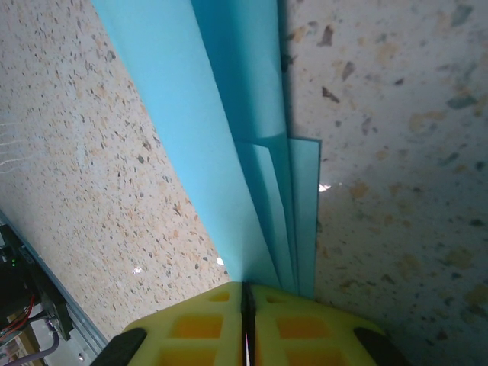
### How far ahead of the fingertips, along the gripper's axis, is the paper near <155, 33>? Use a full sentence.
Moving straight along its axis, the tool tip reaches the level of the paper near <155, 33> after 0.014 metres.

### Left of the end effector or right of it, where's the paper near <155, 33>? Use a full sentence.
Relative to the end effector, the paper near <155, 33> falls on the left.

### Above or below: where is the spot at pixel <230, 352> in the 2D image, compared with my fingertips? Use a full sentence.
The spot at pixel <230, 352> appears below the fingertips in the 2D image.

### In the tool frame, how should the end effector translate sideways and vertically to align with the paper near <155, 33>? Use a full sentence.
It's 0.024 metres left and 0.074 metres up in the gripper's frame.

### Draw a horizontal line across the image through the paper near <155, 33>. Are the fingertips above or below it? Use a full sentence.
The fingertips appear below the paper near <155, 33> in the image.

